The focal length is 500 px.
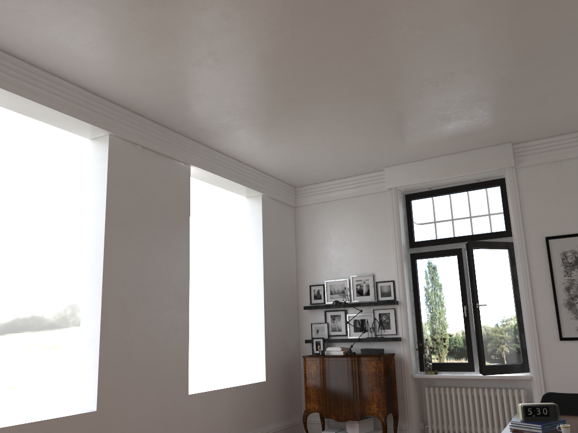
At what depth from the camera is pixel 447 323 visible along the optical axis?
7.27m

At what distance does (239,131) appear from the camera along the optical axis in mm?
6169

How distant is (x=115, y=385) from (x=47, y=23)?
3321 millimetres

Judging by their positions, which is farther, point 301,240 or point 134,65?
point 301,240

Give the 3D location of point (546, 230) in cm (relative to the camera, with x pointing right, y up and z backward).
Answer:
(338, -5, -656)

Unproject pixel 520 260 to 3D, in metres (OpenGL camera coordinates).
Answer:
(3.07, -0.44, -6.63)

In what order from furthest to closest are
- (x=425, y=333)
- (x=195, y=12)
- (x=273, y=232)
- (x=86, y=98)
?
(x=273, y=232) > (x=425, y=333) > (x=86, y=98) > (x=195, y=12)

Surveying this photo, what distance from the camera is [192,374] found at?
26844 mm

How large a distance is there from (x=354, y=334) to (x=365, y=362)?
2.70 ft

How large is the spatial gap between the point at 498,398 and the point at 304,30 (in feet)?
17.4

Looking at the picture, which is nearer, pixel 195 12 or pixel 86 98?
pixel 195 12

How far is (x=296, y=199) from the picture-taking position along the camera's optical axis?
8556 mm

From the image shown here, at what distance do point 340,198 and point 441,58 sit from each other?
370cm

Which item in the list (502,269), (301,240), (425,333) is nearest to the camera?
(502,269)

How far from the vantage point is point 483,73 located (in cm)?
497

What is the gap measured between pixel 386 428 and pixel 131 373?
342 cm

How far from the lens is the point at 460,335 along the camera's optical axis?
7.15 m

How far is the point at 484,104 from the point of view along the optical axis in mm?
5662

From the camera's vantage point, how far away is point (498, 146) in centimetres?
690

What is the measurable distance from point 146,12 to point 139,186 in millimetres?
2144

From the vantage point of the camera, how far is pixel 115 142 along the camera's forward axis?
534 centimetres

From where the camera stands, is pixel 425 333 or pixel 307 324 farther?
pixel 307 324

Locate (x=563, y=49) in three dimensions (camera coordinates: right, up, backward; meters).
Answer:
(2.51, 1.63, -4.58)
